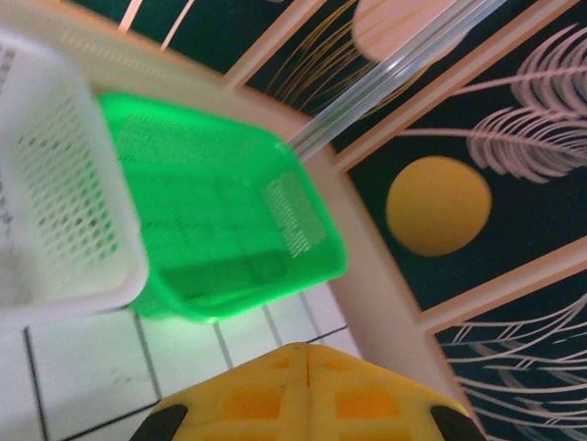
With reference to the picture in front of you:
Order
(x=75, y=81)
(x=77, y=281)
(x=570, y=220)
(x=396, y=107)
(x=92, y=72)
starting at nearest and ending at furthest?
(x=77, y=281) < (x=75, y=81) < (x=92, y=72) < (x=570, y=220) < (x=396, y=107)

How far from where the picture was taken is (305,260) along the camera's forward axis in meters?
0.636

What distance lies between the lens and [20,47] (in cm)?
34.1

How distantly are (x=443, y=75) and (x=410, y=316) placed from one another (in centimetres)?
43.6

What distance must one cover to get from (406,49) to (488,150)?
23.3 centimetres

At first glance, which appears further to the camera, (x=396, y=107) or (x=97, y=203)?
(x=396, y=107)

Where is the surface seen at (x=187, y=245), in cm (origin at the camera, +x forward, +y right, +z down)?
(50.2, -13.6, 3.2)

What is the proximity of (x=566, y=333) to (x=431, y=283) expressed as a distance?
0.208 meters

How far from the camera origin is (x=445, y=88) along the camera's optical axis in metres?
0.683

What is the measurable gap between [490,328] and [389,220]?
9.84 inches

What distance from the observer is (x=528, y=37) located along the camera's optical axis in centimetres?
61.0

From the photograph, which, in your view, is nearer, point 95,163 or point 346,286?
point 95,163

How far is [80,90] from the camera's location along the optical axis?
36.2cm

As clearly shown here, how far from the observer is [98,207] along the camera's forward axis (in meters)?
0.331

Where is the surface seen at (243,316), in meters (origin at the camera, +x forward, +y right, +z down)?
(0.514, -0.066, 0.127)

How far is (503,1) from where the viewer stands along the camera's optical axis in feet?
2.062

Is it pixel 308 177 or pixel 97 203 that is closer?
pixel 97 203

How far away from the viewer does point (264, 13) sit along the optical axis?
0.515m

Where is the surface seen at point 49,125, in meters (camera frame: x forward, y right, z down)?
(0.362, -0.228, -0.088)

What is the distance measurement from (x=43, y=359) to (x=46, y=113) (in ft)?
0.726

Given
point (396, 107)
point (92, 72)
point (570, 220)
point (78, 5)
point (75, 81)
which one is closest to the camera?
point (75, 81)

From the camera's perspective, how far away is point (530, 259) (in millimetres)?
599

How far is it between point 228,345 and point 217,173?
274 millimetres
